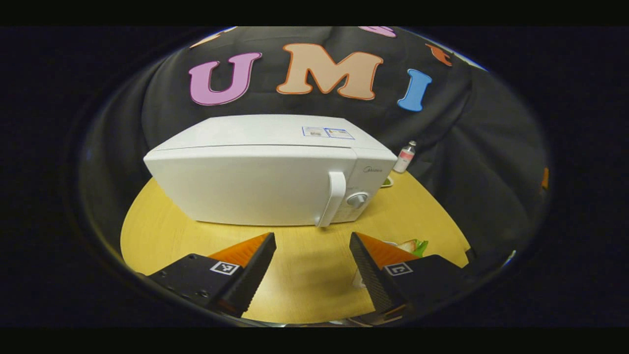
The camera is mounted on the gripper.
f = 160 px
Query: Which object has the greater depth, the surface at (277,180) or the surface at (279,246)?
Result: the surface at (279,246)
Query: Does the surface at (220,107) lie farther from the camera than the surface at (325,191)? (Y/N)
Result: Y
Query: Depth-wise, which is further back, the surface at (442,173) or the surface at (202,142)?
Result: the surface at (442,173)
Query: What's the distance from my viewpoint to the surface at (257,169)?
Result: roughly 20.4 cm
